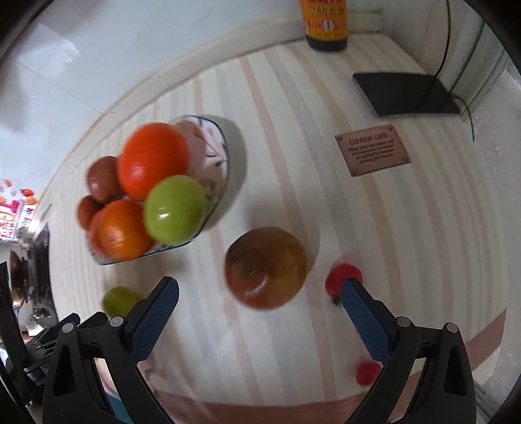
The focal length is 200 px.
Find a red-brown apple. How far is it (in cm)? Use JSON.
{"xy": [267, 267], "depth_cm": 13.2}
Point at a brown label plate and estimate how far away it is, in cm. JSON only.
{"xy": [372, 149], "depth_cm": 17.5}
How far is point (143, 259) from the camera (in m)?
0.231
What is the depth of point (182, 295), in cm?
20.8
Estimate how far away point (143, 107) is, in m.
0.288
